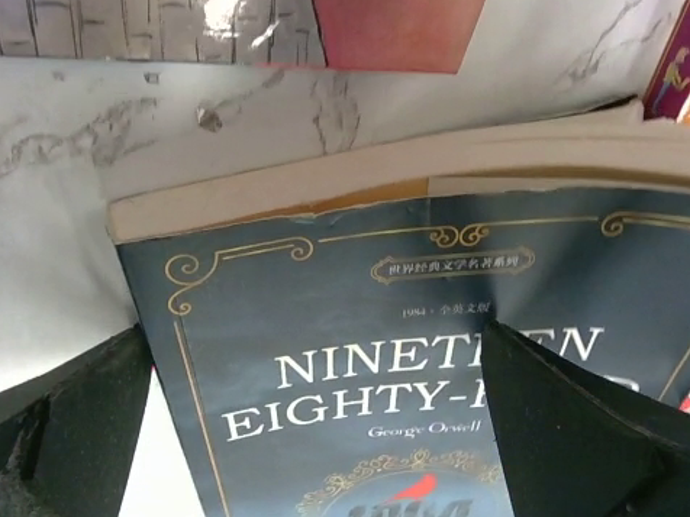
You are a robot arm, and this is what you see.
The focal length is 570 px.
measured depth of the spot at pixel 323,356 (centimetres) = 15
depth to the spot at pixel 683,76 (centimetres) = 15
more distant of the spot at pixel 339,467 / the spot at pixel 350,333 = spot at pixel 339,467
depth to the spot at pixel 316,70 (centimetres) = 12
viewer distance to the spot at pixel 94,246 (centimetres) = 13
camera-to-spot at pixel 36,290 distance (centimetres) = 13
point-to-point distance the spot at pixel 94,246–the spot at pixel 339,467 (centimetres) = 11
